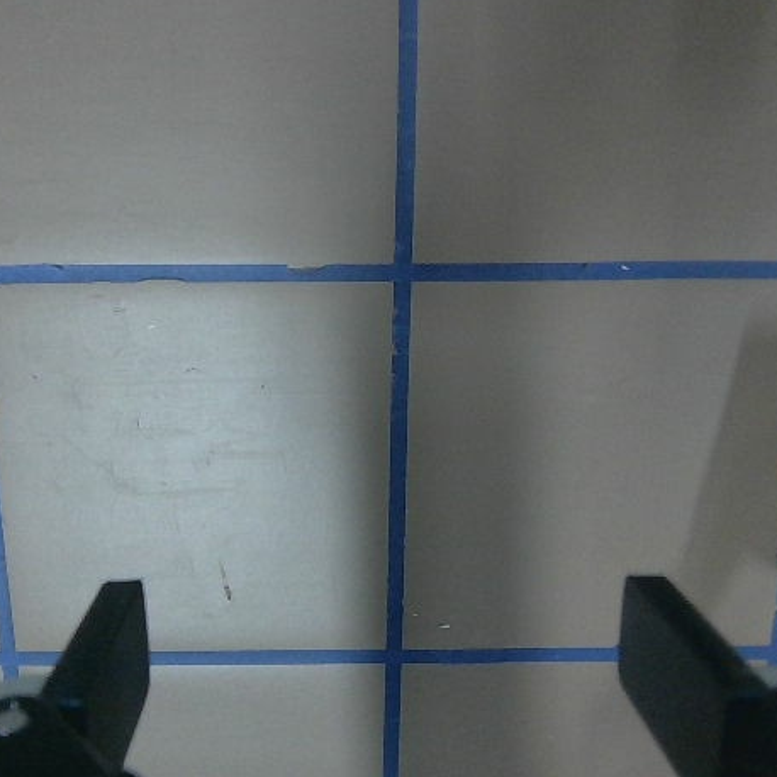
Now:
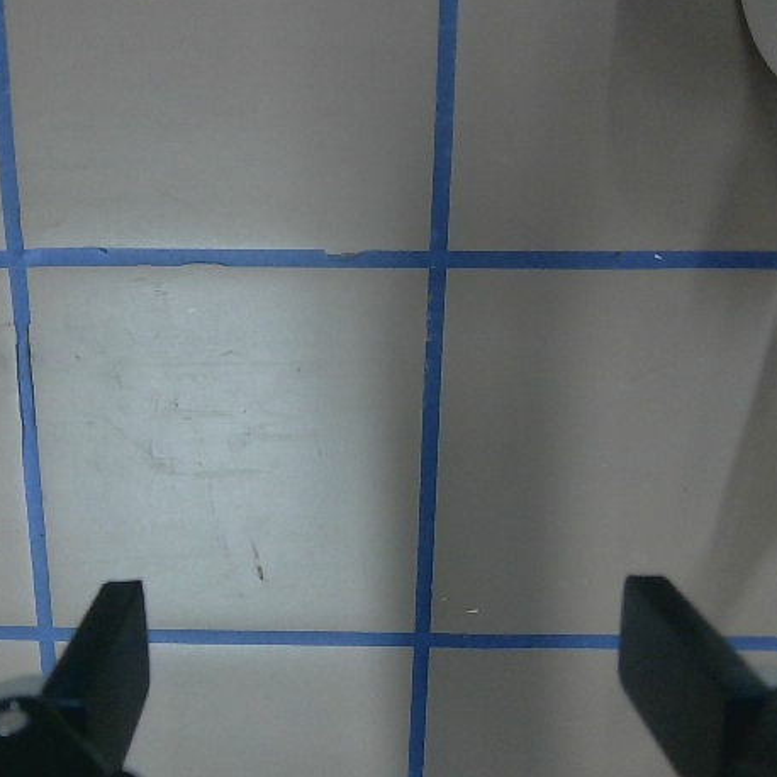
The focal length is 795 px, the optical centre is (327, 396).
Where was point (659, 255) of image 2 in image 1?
[625, 266]
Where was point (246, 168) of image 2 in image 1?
[205, 182]
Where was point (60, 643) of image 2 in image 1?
[23, 667]
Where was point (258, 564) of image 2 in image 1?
[225, 583]
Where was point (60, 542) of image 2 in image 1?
[21, 565]
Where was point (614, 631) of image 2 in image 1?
[593, 641]
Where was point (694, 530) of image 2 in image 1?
[665, 541]
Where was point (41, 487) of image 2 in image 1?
[0, 510]
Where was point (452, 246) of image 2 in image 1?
[416, 259]
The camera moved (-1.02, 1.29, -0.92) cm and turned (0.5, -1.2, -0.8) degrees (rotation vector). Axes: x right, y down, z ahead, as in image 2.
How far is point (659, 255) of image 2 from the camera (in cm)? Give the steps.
Same point in image 1: (625, 266)
Lens distortion: small
Without the rotation = (625, 266) rotated by (-0.5, 1.2, 0.8) degrees = (645, 276)
Shift in y = 276 - 255 = 21 px
Pixels from centre = 276 - 396 = -120 px
Depth = (focal length * move down - pixels from centre * move ahead) / shift = (795 * 1.29 - (-120) * (-0.92)) / 21 = (1025.55 - 110.4) / 21 = 915.15 / 21 = 43.6 cm
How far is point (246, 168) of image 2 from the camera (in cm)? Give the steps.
Same point in image 1: (205, 182)
Lens distortion: small
Without the rotation = (205, 182) rotated by (-0.5, 1.2, 0.8) degrees = (225, 188)
Shift in x = 225 - 246 = -21 px
Pixels from centre = 225 - 327 = -102 px
Depth = (focal length * move right - pixels from centre * move ahead) / shift = (795 * (-1.02) - (-102) * (-0.92)) / (-21) = (-810.9 - 93.84) / (-21) = -904.74 / (-21) = 43.1 cm
